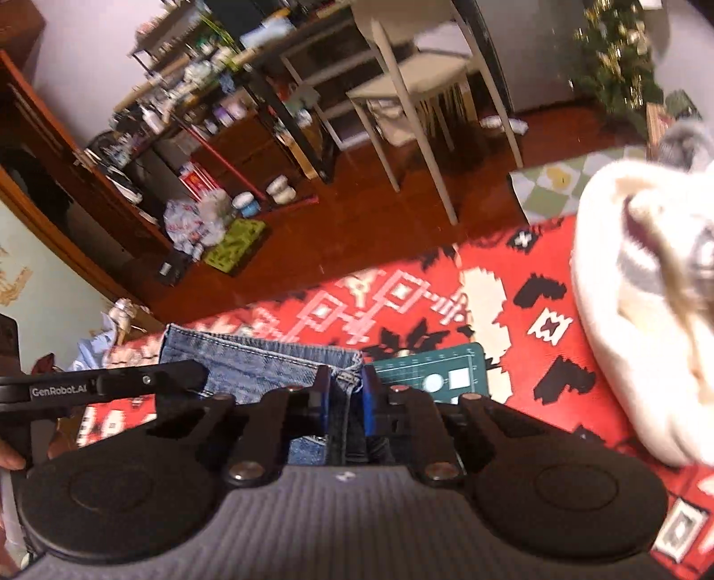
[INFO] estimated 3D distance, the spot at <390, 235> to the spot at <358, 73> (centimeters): 99.1
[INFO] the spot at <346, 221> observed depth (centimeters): 134.2
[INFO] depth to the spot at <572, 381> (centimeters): 17.4
